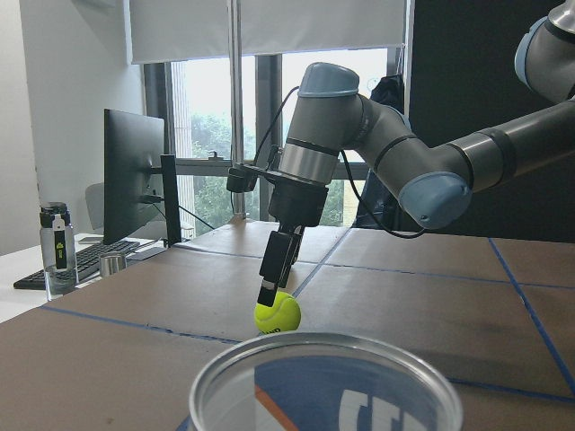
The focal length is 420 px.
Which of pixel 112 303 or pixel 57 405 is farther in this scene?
pixel 112 303

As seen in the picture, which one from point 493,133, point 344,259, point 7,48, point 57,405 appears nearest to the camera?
point 57,405

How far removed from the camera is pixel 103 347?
0.579 metres

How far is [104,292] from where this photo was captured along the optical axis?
78.4 centimetres

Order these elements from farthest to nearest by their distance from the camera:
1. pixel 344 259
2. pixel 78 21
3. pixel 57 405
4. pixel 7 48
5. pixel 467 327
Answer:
pixel 78 21
pixel 7 48
pixel 344 259
pixel 467 327
pixel 57 405

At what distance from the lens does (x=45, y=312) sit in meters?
0.696

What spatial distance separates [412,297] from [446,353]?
7.81 inches

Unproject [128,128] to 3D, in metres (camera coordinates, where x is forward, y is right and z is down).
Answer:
(1.056, -0.402, -0.225)

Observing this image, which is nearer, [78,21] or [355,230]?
[355,230]

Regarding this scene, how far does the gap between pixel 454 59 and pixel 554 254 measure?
1145mm

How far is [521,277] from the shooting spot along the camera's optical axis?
86.2cm

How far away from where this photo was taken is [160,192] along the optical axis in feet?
4.313

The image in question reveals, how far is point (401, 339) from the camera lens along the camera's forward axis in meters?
0.603

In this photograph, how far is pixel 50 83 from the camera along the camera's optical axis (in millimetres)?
2172

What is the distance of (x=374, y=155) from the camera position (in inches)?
21.69

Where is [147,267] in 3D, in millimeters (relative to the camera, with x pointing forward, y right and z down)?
(937, -314, 111)

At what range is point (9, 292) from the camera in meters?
1.047

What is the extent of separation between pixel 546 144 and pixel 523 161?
39 millimetres

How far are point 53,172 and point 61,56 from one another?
0.632 meters

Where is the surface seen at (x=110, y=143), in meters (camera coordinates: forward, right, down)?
(0.951, -0.403, -0.170)

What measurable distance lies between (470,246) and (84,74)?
2.265m

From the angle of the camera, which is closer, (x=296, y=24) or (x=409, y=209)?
(x=409, y=209)

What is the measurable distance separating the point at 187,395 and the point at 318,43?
7.176ft
